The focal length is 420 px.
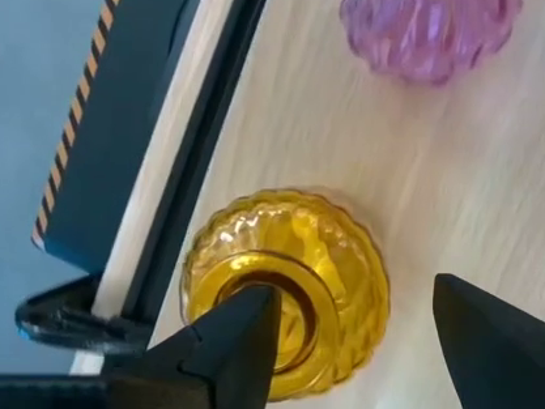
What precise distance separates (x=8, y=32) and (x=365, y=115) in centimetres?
139.9

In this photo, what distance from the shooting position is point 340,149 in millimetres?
182

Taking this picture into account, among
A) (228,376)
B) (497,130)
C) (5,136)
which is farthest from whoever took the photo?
(5,136)

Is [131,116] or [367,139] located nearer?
[367,139]

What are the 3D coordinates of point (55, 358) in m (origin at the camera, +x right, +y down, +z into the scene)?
(-0.647, 0.466, 1.340)

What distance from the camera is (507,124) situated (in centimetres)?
16.5

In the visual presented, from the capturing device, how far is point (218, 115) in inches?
8.46

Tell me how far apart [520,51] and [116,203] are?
1.162m

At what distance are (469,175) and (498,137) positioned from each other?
0.019 metres

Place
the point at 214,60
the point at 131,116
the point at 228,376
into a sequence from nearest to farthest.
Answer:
the point at 228,376 < the point at 214,60 < the point at 131,116

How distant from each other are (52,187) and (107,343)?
1.157m

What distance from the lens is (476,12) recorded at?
119mm

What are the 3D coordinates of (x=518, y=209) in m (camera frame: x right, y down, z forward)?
(0.103, 0.002, 0.166)

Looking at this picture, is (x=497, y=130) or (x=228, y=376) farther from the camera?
(x=497, y=130)

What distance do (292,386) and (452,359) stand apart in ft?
0.146

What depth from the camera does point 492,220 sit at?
0.555 feet

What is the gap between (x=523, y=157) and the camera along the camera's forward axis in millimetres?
164

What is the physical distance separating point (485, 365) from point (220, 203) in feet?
0.460

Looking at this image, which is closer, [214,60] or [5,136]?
[214,60]

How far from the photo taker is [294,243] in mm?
114

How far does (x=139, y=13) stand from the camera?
1.155 meters

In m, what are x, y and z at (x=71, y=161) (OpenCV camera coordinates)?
(-0.542, -0.116, 1.231)

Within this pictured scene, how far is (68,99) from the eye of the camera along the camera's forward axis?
1.246 meters
